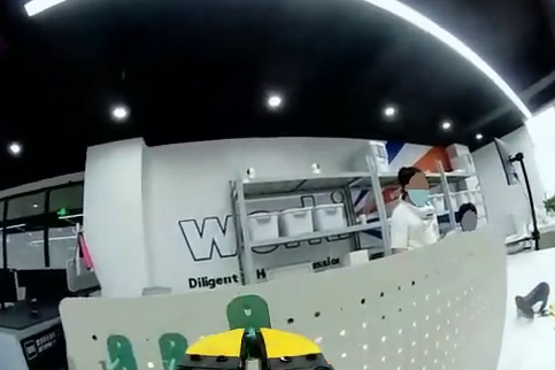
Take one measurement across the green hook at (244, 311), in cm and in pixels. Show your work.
True span ≈ 2.5 cm
Endpoints: (226, 312), (268, 310)
Apparent span = √((268 - 226)² + (312 - 310)²) = 42 px
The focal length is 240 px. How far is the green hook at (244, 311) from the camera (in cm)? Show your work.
Distance = focal length × true span / apparent span = 240 × 2.5 / 42 = 14.3 cm
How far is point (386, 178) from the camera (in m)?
2.559
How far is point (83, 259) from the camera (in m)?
1.991
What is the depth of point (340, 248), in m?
2.806
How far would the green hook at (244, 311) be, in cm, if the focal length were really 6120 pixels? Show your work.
Distance = focal length × true span / apparent span = 6120 × 2.5 / 42 = 364.3 cm
